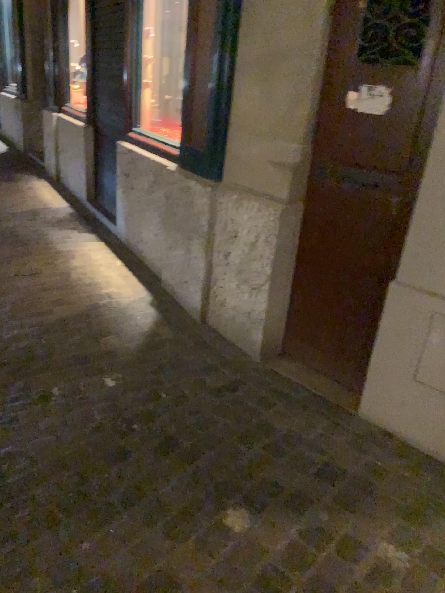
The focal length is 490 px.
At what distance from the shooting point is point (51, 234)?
4.00 m

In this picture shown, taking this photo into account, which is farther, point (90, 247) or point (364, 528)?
point (90, 247)

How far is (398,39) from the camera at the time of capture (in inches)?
70.5

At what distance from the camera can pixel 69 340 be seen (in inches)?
98.2

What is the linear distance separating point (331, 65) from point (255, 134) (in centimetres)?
45

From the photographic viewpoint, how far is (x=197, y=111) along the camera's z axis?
2.60 metres

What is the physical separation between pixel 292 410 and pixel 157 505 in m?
0.74

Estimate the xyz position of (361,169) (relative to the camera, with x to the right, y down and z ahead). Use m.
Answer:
(0.57, -0.49, 2.00)

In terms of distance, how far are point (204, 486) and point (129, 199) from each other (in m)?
2.50

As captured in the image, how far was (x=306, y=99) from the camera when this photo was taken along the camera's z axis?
205 cm

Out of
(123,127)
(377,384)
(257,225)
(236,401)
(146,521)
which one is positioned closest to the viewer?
(146,521)

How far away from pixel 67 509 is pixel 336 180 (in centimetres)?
162

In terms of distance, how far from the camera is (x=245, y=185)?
2377mm

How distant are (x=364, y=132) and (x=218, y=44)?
2.91ft

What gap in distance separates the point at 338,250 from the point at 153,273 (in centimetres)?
149

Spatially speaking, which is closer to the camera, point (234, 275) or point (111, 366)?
point (111, 366)

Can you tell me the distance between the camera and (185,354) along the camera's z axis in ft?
8.11

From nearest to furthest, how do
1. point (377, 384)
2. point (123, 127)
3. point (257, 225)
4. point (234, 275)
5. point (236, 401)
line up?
1. point (377, 384)
2. point (236, 401)
3. point (257, 225)
4. point (234, 275)
5. point (123, 127)

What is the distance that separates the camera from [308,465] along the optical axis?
1.81 m

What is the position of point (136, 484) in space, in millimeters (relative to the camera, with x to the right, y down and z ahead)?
(-289, 662, 1679)

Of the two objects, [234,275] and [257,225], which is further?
[234,275]

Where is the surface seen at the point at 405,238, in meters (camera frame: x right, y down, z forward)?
(0.68, -0.19, 1.82)

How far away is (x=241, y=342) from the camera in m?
2.54
